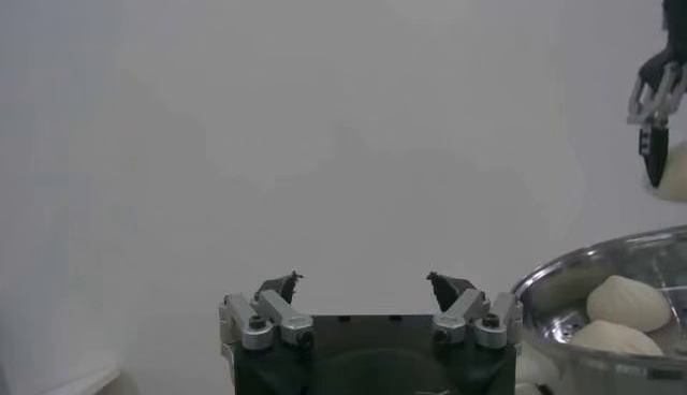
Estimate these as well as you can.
Estimate the camera's range to the steamer at pixel (558, 290). Roughly is fine.
Answer:
Approximately 44 cm
Tell me how far into the scene point (604, 330) sits, measured from the camera. Roughly is fine.
Answer:
Approximately 33 cm
The steamer at pixel (558, 290) to point (418, 309), how far? Roughly is fine.
Answer:
Approximately 27 cm
So is point (262, 203) further from the camera than 140 cm, would you say?
Answer:
No
